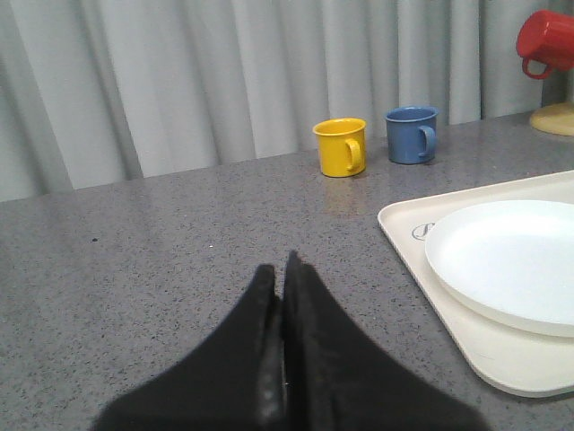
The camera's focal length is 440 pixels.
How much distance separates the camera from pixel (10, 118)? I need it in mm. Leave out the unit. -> 708
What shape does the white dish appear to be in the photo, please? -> It appears oval.
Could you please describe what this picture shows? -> A dark speckled surface holds a white oval dish on a cream tray at the right, with yellow, blue and red mugs towards the back and a dark, blurry gripper in the foreground.
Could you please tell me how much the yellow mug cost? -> I'm sorry, but I can't tell its price from the photo.
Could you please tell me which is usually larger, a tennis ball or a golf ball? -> A tennis ball.
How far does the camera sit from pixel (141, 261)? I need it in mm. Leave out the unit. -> 499
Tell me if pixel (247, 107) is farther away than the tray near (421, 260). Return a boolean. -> True
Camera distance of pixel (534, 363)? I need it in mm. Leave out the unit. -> 293
